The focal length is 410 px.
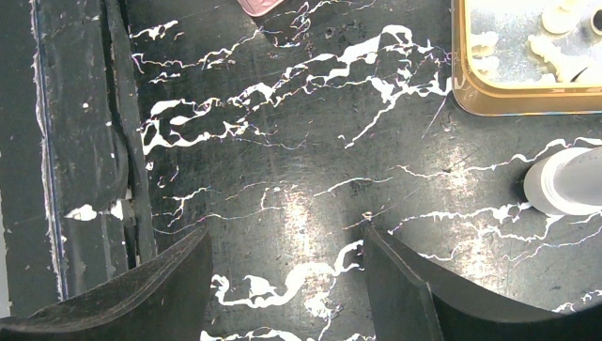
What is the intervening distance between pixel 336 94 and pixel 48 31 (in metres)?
0.270

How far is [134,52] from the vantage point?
334 mm

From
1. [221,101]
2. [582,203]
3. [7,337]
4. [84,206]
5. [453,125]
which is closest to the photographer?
[7,337]

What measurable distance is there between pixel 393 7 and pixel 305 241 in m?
0.173

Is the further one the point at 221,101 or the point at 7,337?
the point at 221,101

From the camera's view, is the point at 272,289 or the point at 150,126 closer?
the point at 272,289

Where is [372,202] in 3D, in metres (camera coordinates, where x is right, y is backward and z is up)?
(0.047, -0.273, -0.022)

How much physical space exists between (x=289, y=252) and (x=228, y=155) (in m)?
0.084

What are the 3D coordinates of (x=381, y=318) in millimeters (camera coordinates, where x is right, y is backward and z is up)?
(24, -119, -44)

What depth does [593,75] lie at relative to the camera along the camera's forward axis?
24.0 centimetres

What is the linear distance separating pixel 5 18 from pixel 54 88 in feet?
0.303

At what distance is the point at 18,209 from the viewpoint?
13.50 inches

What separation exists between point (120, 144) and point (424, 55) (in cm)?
24.5

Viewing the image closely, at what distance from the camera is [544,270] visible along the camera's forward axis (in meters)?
0.243

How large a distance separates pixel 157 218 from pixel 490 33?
264mm

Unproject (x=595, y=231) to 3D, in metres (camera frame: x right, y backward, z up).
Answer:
(0.173, -0.239, -0.036)

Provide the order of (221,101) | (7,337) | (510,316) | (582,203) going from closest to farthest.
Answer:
(7,337) < (510,316) < (582,203) < (221,101)

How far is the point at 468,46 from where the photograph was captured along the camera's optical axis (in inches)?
8.41

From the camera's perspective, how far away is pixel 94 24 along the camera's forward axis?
351 millimetres

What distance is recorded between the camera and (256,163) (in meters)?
0.296

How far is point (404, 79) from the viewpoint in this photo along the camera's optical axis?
0.277m

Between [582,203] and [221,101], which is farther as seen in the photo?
[221,101]

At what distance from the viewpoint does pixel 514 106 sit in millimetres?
235
